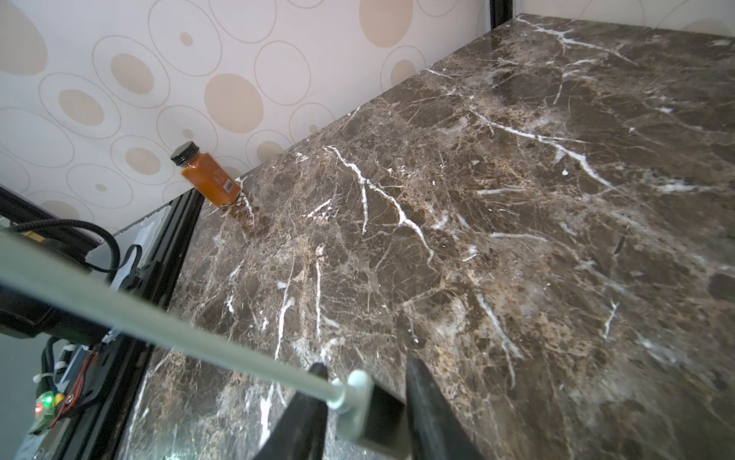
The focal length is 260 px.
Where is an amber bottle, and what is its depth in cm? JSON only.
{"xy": [203, 171], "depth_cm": 41.9}
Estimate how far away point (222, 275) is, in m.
0.35
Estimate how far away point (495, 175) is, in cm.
26.8
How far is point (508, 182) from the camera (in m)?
0.26
